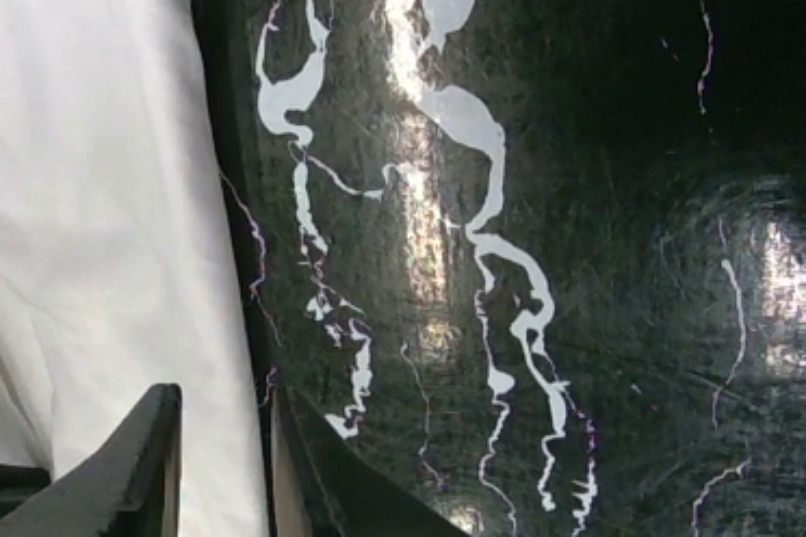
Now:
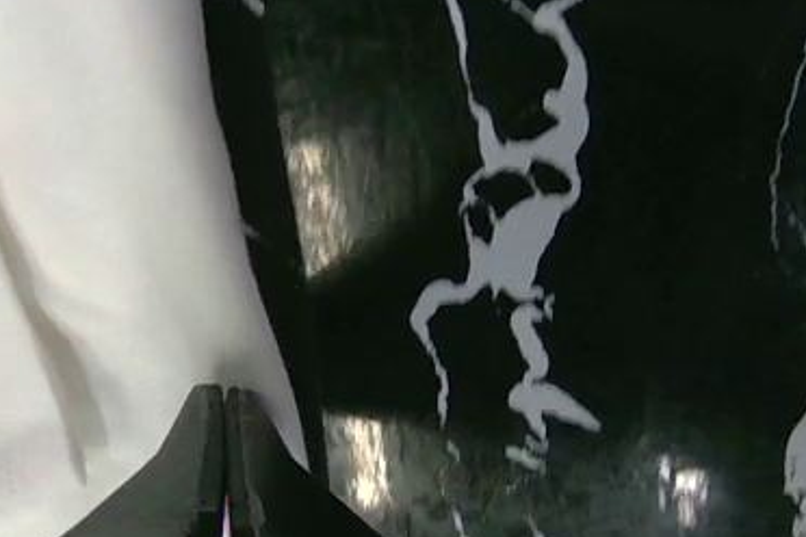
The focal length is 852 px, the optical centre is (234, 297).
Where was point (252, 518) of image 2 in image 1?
on the gripper
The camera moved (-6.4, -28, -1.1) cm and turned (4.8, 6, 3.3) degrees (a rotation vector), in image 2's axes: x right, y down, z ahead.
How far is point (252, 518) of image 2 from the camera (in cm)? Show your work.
Match in image 1: it moves with the camera, so can't triangulate
Depth by eye ≈ 8.9 cm
